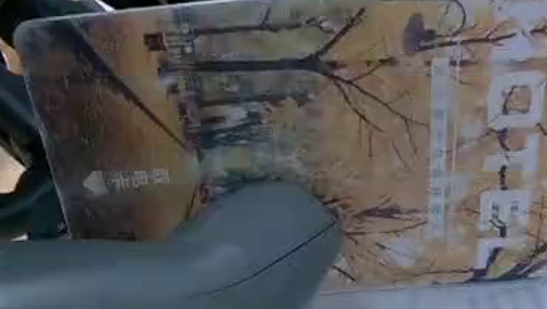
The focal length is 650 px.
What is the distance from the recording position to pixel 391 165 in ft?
0.416

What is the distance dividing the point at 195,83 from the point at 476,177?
58mm

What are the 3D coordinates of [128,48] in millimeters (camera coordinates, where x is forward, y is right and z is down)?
(117, -26, -19)

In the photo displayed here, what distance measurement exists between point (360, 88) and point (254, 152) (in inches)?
0.91

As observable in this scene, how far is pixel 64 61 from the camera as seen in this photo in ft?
0.386

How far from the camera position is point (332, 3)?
11.4 centimetres

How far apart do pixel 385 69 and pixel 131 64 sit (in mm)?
46

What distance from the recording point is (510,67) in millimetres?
120

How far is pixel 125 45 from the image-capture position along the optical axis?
0.116 m

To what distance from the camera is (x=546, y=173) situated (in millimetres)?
129

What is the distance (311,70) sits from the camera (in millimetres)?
119

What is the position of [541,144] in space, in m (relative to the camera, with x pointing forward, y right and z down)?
(0.126, 0.052, -0.002)

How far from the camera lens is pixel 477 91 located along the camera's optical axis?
121 millimetres

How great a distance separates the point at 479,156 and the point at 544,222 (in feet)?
0.071
